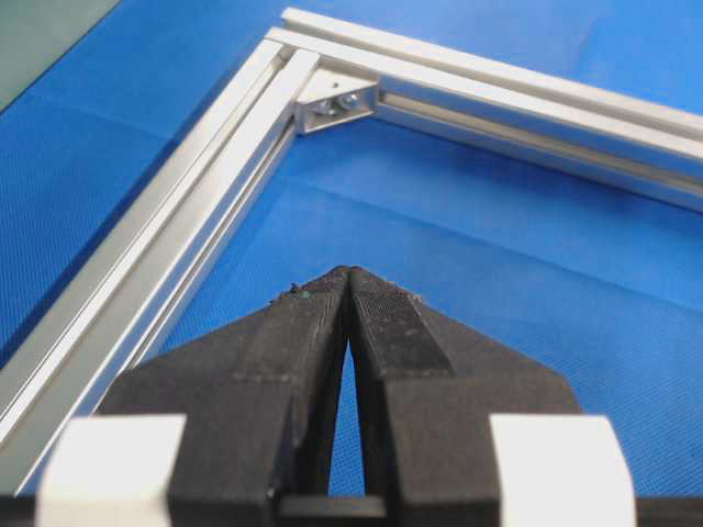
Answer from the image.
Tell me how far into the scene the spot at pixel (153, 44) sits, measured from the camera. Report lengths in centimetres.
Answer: 36.1
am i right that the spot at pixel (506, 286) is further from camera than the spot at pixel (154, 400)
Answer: yes
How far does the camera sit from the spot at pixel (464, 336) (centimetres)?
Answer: 9.2
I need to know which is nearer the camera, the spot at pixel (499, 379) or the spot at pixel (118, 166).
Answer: spot at pixel (499, 379)
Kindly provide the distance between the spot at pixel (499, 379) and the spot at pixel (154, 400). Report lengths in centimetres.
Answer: 3.6
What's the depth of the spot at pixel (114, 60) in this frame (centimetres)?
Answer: 35.2
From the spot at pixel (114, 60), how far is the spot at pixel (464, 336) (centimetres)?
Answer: 31.0
